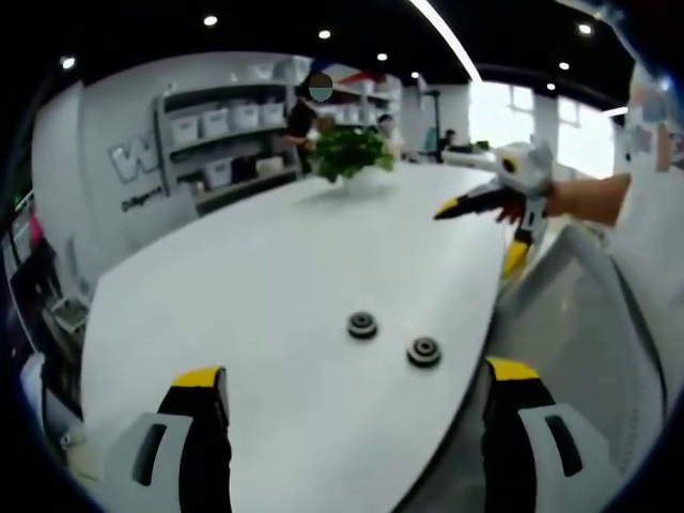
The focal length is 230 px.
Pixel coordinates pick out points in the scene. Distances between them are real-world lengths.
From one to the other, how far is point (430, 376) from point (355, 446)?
12.3cm

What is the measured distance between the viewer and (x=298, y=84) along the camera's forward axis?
195.1cm

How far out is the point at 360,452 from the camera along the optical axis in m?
0.172

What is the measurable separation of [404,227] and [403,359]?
0.423 metres

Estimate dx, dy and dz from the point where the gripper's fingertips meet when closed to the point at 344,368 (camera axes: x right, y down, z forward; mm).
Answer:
(-10, 77, 153)

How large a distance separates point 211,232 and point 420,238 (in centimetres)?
72.9

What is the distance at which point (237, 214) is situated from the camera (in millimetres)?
889

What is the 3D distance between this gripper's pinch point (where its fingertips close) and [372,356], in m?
0.180

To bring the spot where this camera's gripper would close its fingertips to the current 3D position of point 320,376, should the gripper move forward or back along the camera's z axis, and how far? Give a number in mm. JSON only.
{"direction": "forward", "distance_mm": 144}

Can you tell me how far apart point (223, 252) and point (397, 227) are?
1.629 feet

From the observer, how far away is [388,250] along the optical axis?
51.5 cm

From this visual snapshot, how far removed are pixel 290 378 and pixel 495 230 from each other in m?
0.640

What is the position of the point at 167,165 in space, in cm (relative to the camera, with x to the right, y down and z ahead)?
(-161.3, -85.9, 139.3)

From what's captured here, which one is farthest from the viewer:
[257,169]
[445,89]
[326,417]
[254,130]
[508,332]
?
[445,89]

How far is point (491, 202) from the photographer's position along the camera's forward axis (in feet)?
0.930

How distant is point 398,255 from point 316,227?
28.3cm

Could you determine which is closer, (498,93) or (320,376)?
(320,376)

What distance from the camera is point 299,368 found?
0.271 meters

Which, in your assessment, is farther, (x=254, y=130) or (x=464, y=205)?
(x=254, y=130)

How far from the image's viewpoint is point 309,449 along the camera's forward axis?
17.7 cm

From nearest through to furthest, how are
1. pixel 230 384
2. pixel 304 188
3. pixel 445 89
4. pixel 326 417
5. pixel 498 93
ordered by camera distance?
pixel 326 417 < pixel 230 384 < pixel 304 188 < pixel 498 93 < pixel 445 89

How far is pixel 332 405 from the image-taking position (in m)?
0.224

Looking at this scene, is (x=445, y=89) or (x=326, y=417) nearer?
(x=326, y=417)

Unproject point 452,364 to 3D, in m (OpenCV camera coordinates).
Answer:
(0.133, 0.133, 0.251)

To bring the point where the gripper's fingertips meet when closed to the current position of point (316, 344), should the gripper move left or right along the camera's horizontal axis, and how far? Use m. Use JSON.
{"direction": "left", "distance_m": 0.050}

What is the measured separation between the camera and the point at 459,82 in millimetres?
3404

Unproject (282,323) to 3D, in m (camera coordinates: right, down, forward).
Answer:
(-0.107, 0.098, 0.344)
